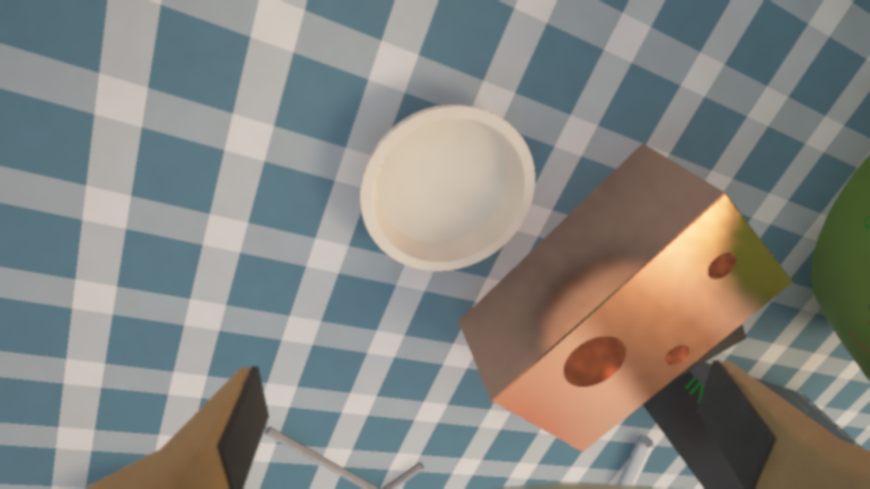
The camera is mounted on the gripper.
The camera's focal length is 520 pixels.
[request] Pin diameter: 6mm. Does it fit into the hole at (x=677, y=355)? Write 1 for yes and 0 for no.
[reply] 1
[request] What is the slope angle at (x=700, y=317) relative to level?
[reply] 0°
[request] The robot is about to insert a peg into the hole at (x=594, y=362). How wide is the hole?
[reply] 23mm
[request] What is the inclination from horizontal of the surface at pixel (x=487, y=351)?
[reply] 90°
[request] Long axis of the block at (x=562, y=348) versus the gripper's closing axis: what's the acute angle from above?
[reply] 46°
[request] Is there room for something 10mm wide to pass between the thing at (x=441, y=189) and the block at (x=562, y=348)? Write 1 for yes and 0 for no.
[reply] 1
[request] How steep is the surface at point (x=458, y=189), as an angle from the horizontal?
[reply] 0°
